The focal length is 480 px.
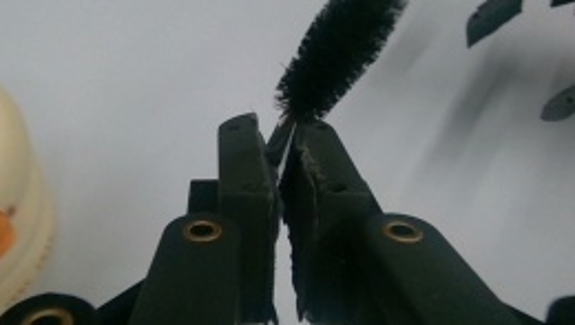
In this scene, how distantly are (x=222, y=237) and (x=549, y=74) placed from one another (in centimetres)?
42.3

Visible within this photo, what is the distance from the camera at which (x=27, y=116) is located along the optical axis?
27.7 cm

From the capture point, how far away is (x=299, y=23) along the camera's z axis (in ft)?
1.25

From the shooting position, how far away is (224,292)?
6.2 centimetres

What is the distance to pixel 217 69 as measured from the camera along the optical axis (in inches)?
13.17

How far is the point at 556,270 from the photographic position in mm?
324

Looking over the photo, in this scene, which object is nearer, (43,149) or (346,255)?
(346,255)

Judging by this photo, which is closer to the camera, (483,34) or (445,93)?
(483,34)

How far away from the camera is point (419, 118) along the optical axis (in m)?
0.36

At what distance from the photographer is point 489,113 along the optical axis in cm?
37.8

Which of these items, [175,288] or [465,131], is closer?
[175,288]

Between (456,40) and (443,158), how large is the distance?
0.12 m

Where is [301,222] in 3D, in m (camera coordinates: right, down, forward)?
(0.002, 0.011, 0.090)

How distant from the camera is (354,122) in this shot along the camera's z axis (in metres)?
0.34

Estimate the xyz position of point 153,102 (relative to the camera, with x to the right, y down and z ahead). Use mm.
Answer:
(-88, -39, 306)

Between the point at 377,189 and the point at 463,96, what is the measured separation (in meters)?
0.12

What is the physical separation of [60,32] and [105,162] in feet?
0.36

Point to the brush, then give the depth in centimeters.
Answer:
(343,43), 8.6 centimeters
